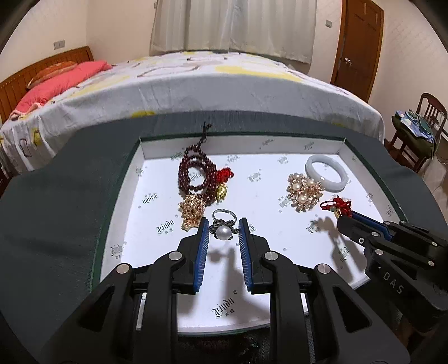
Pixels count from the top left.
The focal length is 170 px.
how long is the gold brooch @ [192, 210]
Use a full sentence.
The maximum extent of the gold brooch @ [192, 210] is roughly 0.033 metres.
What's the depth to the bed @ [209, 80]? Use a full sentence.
The bed @ [209, 80] is at a depth of 0.370 metres.
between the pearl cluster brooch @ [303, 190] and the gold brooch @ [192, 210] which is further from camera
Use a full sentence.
From the camera's viewpoint, the farther of the pearl cluster brooch @ [303, 190] and the gold brooch @ [192, 210] is the pearl cluster brooch.
